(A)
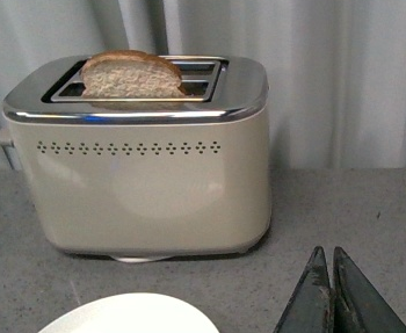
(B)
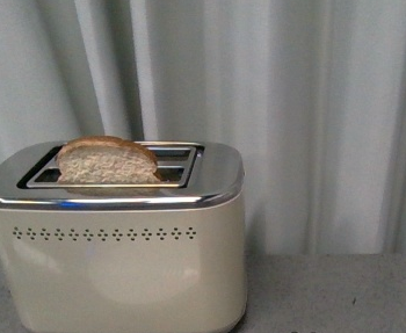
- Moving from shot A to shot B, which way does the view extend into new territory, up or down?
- Up
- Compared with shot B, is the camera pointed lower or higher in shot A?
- Lower
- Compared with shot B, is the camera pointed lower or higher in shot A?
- Lower
